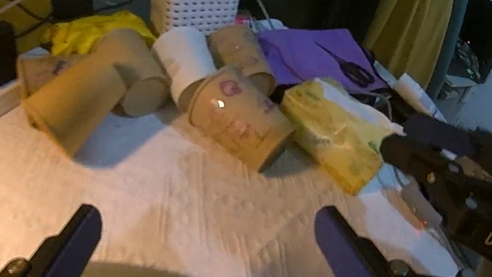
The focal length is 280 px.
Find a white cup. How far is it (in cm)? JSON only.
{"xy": [185, 57], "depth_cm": 28.0}
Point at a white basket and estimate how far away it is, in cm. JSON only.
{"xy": [194, 5], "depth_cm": 30.1}
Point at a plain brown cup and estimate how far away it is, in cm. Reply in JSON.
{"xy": [71, 103], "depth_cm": 20.2}
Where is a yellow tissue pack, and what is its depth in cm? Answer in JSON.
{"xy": [335, 130], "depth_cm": 23.6}
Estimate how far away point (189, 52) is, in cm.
28.4
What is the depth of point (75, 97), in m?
0.20
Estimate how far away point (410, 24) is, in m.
0.67
